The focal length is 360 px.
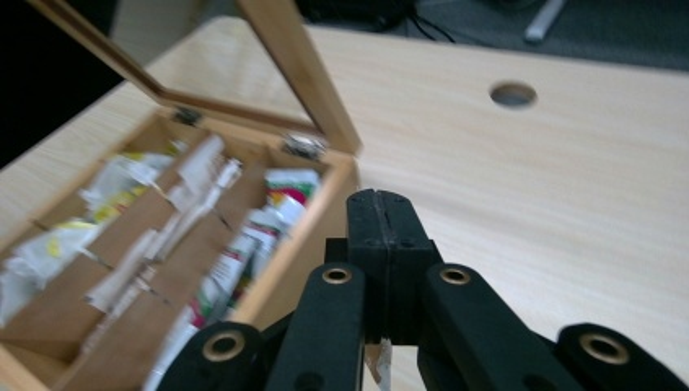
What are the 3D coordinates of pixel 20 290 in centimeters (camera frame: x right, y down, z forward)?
(-24.0, 7.1, 26.1)

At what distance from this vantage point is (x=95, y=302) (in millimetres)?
268

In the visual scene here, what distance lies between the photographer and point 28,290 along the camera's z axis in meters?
0.265

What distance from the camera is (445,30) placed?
5.610 ft

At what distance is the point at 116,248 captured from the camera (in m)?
0.278

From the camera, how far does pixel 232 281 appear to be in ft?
0.857

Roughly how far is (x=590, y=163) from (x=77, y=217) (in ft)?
1.532

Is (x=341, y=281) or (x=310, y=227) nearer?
(x=341, y=281)

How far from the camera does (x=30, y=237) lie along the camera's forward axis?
284 mm

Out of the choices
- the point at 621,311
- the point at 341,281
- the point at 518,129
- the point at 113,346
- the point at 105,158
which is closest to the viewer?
the point at 341,281

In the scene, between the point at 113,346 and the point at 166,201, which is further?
the point at 166,201

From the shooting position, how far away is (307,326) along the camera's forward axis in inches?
2.28

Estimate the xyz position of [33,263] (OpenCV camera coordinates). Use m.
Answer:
(-0.245, 0.053, 0.277)

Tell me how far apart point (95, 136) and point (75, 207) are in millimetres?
221

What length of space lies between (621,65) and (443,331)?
1779 millimetres

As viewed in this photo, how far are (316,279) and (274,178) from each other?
0.241 m

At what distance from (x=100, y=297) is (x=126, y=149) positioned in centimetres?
14.1

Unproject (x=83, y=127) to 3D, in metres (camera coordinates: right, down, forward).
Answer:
(-0.367, -0.095, 0.496)

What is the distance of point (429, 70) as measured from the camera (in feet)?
1.492

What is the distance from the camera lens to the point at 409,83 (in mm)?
443

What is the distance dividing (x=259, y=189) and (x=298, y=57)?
0.481ft

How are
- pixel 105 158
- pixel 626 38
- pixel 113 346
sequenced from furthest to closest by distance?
pixel 626 38, pixel 105 158, pixel 113 346
